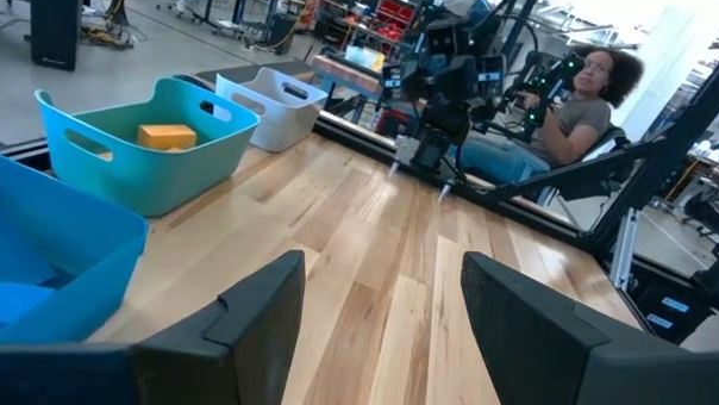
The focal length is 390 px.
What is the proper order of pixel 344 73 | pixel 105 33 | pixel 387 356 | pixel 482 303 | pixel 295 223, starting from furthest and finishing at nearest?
pixel 105 33 > pixel 344 73 > pixel 295 223 > pixel 387 356 > pixel 482 303

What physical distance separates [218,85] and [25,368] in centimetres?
60.4

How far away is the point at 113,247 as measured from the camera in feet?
0.87

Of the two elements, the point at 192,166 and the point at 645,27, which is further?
the point at 645,27

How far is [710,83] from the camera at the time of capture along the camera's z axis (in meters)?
0.60

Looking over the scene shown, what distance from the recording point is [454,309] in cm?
41.8

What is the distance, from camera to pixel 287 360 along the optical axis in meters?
0.09

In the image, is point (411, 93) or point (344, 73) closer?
point (411, 93)

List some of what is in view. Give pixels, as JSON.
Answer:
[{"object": "seated person", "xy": [573, 99]}]

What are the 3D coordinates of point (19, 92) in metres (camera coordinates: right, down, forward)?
(-2.008, -0.650, 2.234)

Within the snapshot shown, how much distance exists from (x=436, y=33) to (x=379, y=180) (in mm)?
247

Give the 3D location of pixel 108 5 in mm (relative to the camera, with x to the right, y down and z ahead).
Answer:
(-2433, -1912, 3682)

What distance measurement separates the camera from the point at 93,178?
337 mm

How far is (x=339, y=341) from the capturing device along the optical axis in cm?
31.9

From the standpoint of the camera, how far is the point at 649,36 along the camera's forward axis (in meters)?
3.60

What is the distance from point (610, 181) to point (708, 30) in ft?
13.25

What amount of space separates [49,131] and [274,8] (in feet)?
15.40

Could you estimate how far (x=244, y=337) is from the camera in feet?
0.20
